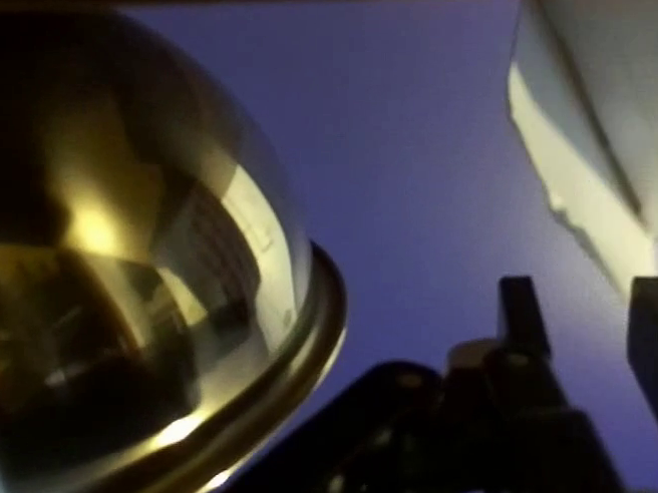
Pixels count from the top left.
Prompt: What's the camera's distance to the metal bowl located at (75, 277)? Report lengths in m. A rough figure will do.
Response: 0.12

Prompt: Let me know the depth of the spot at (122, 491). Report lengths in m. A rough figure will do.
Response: 0.12

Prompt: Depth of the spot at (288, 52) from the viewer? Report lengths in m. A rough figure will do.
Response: 0.50

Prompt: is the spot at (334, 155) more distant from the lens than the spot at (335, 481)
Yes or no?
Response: Yes.

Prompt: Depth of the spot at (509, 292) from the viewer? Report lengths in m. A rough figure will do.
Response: 0.15

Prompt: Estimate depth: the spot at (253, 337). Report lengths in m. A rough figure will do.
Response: 0.14

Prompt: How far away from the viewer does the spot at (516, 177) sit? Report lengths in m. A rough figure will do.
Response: 0.56

